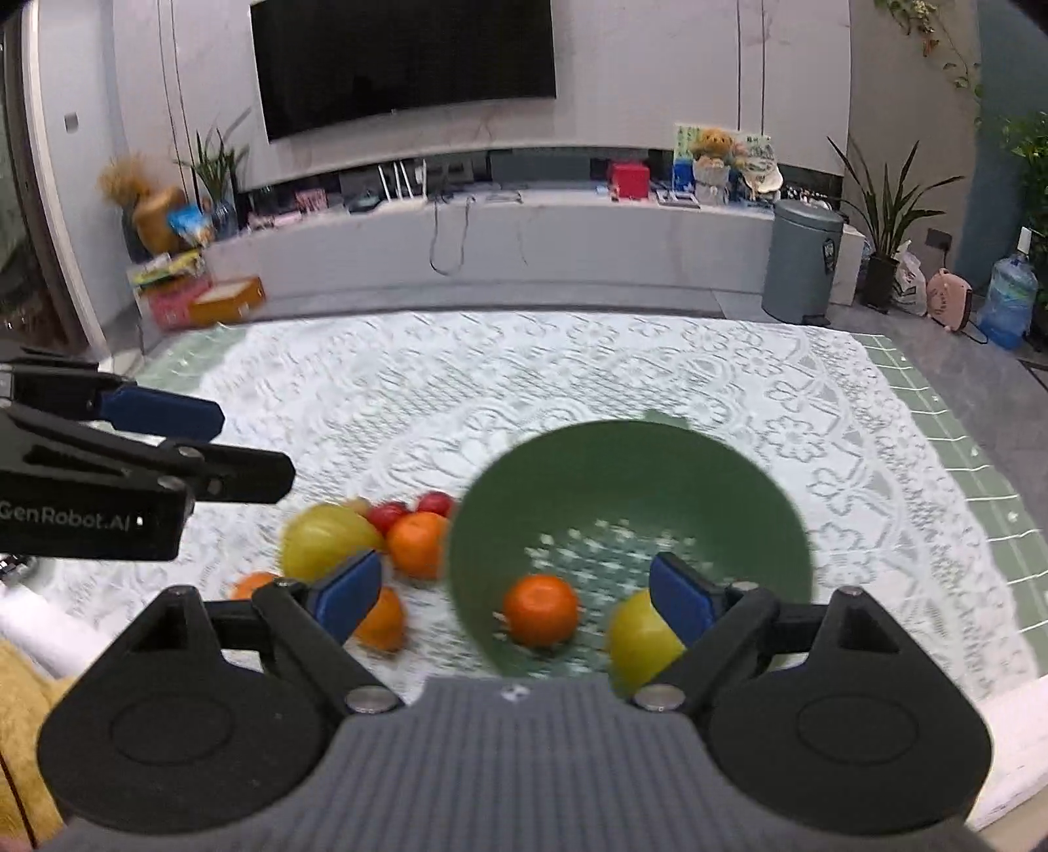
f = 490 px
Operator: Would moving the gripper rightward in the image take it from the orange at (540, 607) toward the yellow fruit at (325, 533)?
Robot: no
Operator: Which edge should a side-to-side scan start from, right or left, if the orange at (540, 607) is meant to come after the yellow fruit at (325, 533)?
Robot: left
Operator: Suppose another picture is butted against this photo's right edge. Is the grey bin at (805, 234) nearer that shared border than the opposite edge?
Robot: yes
